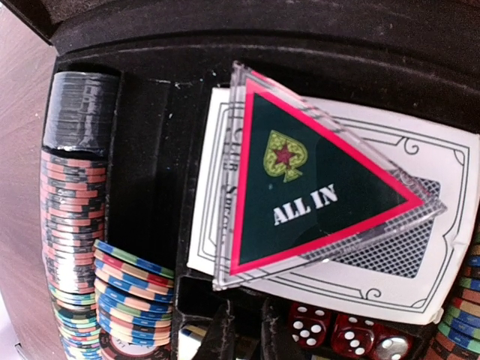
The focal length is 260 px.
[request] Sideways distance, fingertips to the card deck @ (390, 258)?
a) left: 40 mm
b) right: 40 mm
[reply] b)
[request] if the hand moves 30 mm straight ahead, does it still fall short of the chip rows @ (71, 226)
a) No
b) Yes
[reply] a)
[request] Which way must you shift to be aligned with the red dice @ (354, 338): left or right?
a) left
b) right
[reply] b)
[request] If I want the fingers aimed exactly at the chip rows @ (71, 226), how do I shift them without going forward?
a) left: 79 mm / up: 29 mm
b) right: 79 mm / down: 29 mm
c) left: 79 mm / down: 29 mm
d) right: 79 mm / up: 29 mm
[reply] a)
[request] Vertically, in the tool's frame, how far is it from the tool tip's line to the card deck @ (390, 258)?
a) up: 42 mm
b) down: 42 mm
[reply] a)
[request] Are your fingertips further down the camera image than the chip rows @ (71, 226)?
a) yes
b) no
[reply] a)
